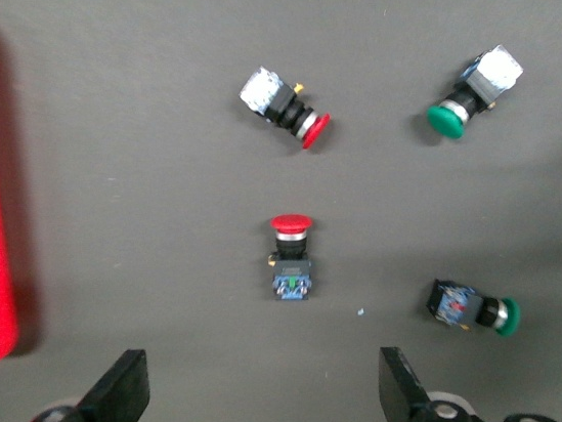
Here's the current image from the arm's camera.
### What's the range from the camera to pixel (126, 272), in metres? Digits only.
0.407

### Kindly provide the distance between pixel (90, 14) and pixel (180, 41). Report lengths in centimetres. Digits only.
8.4

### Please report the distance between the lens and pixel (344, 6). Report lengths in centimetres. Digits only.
36.3

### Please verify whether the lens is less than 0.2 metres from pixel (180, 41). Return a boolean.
false

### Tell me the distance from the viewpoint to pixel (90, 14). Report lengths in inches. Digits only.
14.5

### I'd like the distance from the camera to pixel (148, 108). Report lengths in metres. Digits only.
0.380

